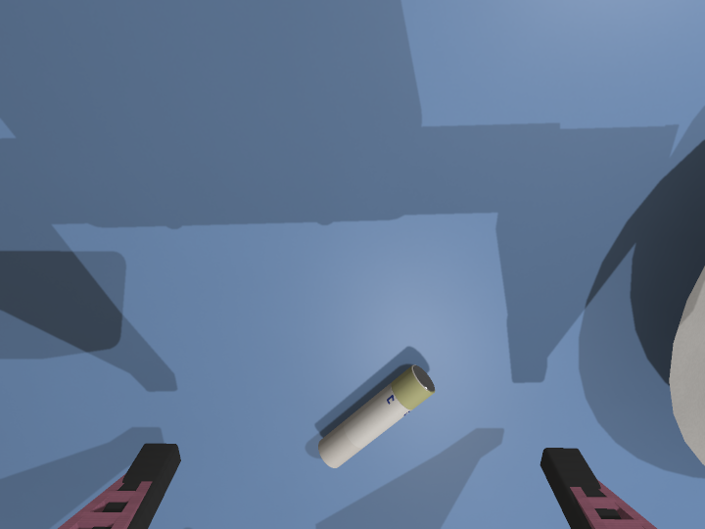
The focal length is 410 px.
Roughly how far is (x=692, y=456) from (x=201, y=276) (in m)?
0.18

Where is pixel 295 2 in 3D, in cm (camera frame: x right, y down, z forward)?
(-1.3, -5.9, 9.4)

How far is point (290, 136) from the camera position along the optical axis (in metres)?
0.10

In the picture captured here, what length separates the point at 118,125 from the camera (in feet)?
0.34

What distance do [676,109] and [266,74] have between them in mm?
102

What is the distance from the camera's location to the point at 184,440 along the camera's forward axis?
5.73 inches

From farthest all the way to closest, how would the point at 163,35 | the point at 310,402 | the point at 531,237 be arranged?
1. the point at 310,402
2. the point at 531,237
3. the point at 163,35

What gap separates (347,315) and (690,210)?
10.0cm

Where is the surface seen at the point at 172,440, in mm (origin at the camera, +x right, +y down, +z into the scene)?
(-63, 62, 145)

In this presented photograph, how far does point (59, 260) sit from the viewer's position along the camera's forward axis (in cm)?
11.8

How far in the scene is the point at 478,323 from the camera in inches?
5.03

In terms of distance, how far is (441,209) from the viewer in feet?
0.37

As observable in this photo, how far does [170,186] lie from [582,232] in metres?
0.11

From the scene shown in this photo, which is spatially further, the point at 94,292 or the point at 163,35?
the point at 94,292

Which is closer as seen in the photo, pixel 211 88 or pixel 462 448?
pixel 211 88

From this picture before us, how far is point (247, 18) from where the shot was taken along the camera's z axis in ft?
0.31

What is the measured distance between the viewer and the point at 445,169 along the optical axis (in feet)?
0.36
